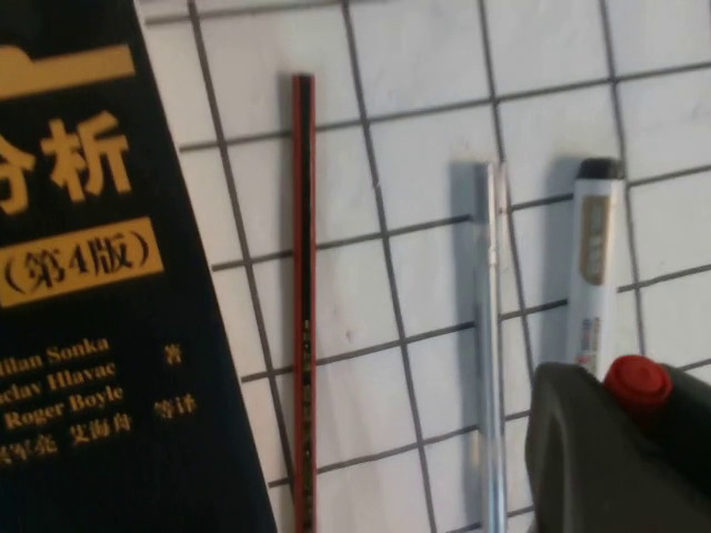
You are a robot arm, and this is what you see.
The camera sees the pencil at pixel (302,290) at a depth of 8.9 inches.
The z-distance from the camera to the spot at (630,394) is 4.1 inches.
In the real scene, the spot at (60,485) and the pencil at pixel (302,290) are separated by 3.6 inches, point to point.
Looking through the camera, the spot at (60,485) is about 7.0 inches away.
